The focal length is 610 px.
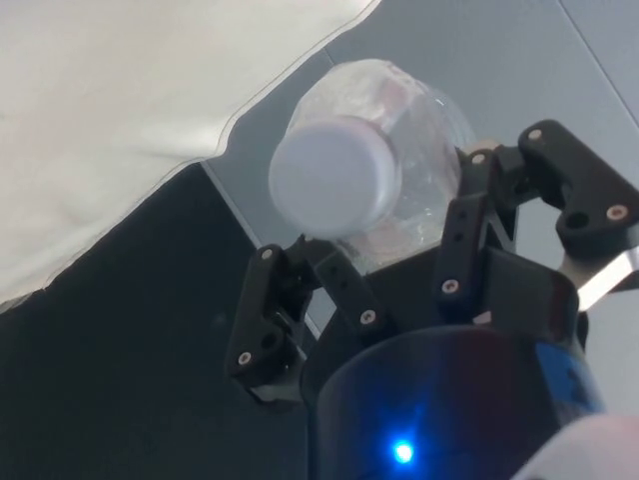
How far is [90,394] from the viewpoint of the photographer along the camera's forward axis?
0.94 m

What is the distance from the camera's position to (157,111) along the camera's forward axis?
0.49 metres

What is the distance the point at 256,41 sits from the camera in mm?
476

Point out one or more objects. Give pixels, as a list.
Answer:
- round white disc [334, 180]
- bottle [420, 131]

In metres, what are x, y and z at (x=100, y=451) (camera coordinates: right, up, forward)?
(-0.329, -0.299, 0.913)

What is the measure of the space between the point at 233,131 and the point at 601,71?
2.359 feet

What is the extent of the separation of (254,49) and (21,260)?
1.189 feet

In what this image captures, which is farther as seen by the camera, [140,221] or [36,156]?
[140,221]

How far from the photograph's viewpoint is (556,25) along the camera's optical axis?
3.430 feet

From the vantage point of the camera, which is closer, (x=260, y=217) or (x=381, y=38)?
(x=381, y=38)

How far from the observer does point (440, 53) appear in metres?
1.13

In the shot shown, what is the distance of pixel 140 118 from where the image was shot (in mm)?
479

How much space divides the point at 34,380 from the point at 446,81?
33.83 inches

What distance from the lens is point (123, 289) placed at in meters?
1.05

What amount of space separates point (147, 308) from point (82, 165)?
616 millimetres

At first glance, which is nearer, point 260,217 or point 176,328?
point 176,328

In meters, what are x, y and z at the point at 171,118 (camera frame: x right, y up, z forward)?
(-0.129, 0.114, 0.525)

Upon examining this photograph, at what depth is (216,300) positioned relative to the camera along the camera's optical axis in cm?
122.3
